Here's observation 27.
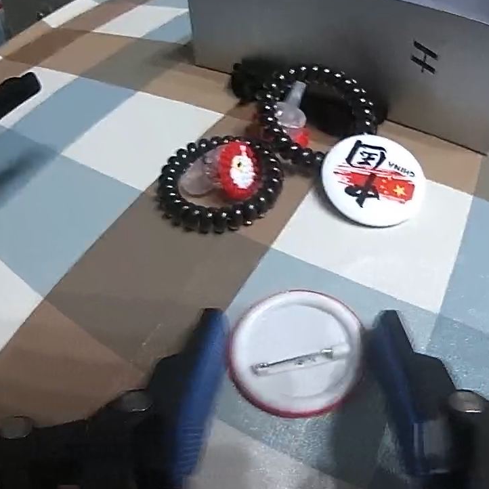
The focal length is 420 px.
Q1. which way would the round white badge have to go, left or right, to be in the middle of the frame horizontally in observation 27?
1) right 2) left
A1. 2

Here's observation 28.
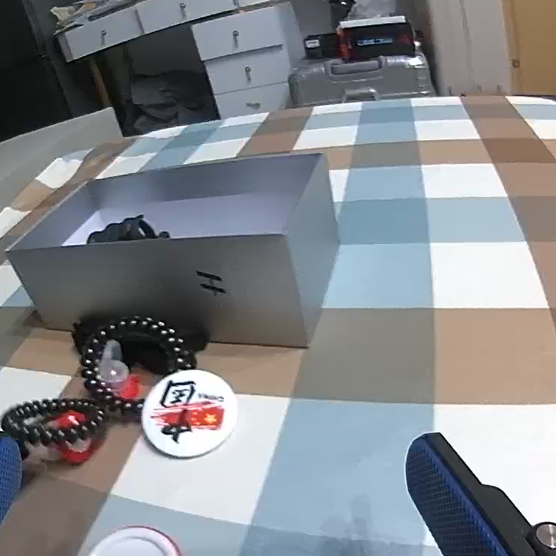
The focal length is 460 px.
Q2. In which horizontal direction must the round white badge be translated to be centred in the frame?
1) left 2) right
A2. 2

